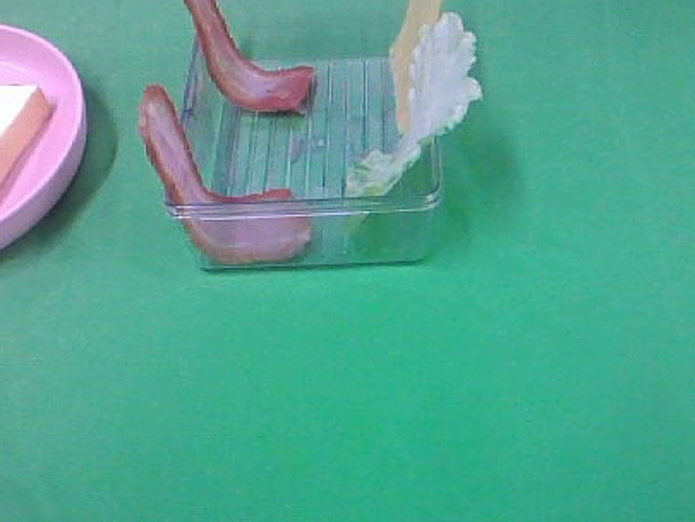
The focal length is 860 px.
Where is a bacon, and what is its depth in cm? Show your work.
Location: (258, 90)
Edges: (198, 31), (301, 105)
Apparent size = √((301 − 198)² + (105 − 31)²) = 127 px
Actual size ≈ 6.9 cm
Depth = focal length × actual size ÷ apparent size = 860 × 6.9 ÷ 127 = 46.7 cm
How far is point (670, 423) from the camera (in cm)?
37.1
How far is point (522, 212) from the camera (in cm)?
44.8
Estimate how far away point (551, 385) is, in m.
0.386
